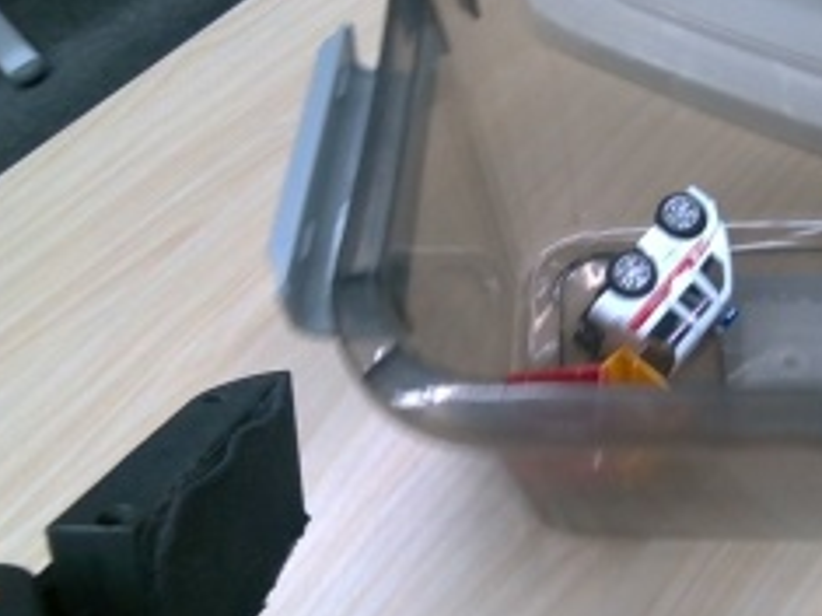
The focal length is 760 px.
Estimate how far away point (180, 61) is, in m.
0.405
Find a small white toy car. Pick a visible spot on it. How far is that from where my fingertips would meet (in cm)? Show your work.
Where the fingertips would meet: pixel (585, 429), depth ≈ 11.4 cm
Small white toy car: pixel (662, 302), depth ≈ 24.9 cm
Forward = object depth − fingertip depth = 24.9 − 11.4 = 13.5 cm
Right of the fingertips ≈ 3.7 cm
Down from the fingertips ≈ -3.2 cm
Total distance = √(forward² + right² + down²) = √(13.5² + 3.7² + (-3.2)²) = 14.4 cm
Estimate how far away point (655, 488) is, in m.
0.207
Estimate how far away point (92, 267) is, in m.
0.341
